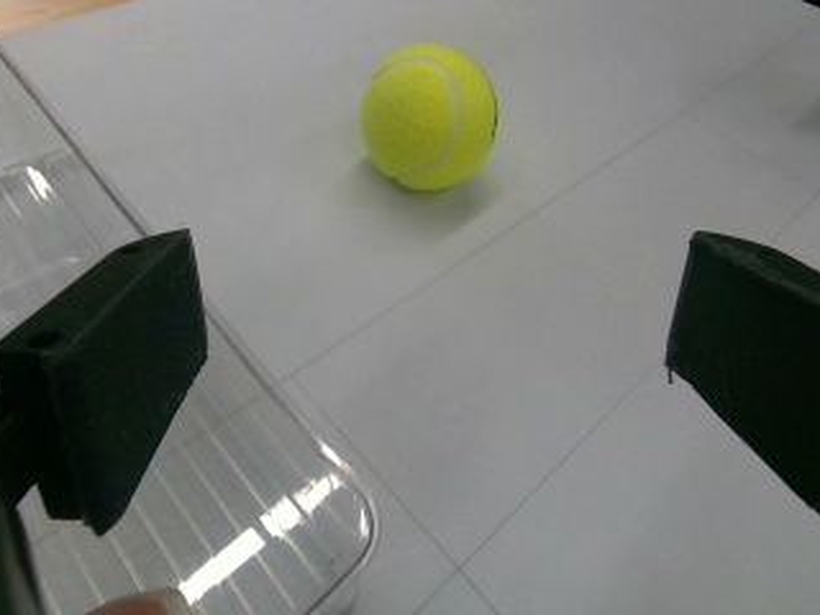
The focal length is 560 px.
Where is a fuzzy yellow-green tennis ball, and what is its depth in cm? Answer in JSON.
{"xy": [431, 98], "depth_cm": 23.9}
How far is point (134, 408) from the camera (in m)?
0.08
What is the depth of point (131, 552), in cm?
17.1
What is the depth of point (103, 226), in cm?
24.9
